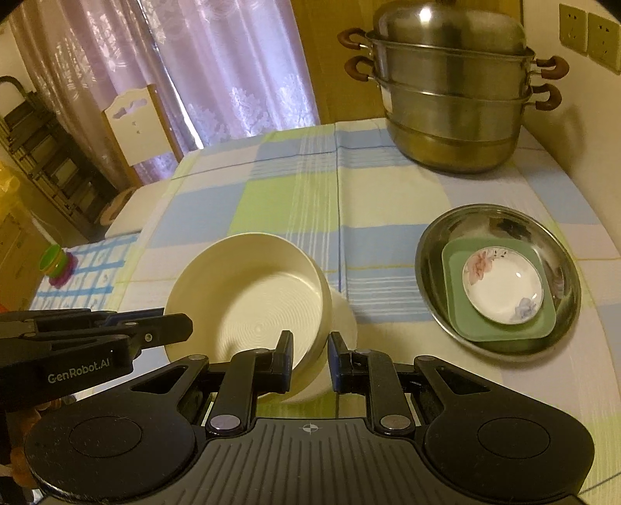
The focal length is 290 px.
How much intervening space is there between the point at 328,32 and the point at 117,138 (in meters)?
1.313

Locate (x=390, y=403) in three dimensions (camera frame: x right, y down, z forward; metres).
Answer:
(0.020, 0.033, 0.064)

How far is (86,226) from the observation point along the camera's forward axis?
1625mm

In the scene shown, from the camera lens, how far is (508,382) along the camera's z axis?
0.229m

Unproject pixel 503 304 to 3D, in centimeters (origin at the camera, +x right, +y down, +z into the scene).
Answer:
(22.2, 4.1, 27.6)

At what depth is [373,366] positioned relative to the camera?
8.5 cm

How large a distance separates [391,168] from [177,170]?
0.508 meters

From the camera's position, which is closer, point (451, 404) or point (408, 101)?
point (451, 404)

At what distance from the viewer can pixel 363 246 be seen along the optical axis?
37.9cm

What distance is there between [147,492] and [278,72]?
5.272ft

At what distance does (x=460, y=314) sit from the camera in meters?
0.285

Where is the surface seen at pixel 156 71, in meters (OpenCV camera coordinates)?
(-0.820, -1.059, 1.130)

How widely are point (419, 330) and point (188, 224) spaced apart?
423mm

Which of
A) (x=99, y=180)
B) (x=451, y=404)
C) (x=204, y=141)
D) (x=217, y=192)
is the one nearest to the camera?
(x=451, y=404)

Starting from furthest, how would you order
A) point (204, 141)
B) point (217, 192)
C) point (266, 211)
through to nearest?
point (204, 141), point (217, 192), point (266, 211)

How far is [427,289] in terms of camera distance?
28.5cm

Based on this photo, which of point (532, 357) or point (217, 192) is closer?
point (532, 357)

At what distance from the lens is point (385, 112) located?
17.76 inches

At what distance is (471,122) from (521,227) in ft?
0.552

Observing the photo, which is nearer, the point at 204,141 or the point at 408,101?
the point at 408,101

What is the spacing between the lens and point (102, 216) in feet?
5.572

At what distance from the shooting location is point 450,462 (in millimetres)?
41

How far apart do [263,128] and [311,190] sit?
4.129ft
